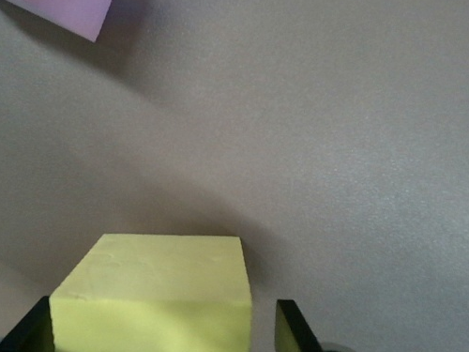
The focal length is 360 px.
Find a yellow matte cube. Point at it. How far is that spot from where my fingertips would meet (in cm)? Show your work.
Where the fingertips would meet: pixel (169, 317), depth ~ 16.4 cm
Yellow matte cube: pixel (153, 311), depth ~ 10.9 cm
Ahead = object depth - fingertip depth = 10.9 - 16.4 = -5.5 cm
Right of the fingertips ~ -0.1 cm
Down from the fingertips ~ -2.3 cm
Total distance = sqrt(ahead**2 + right**2 + down**2) = sqrt((-5.5)**2 + (-0.1)**2 + (-2.3)**2) = 6.0 cm
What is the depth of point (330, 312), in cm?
17.1
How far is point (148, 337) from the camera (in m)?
0.110
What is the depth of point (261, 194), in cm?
16.2
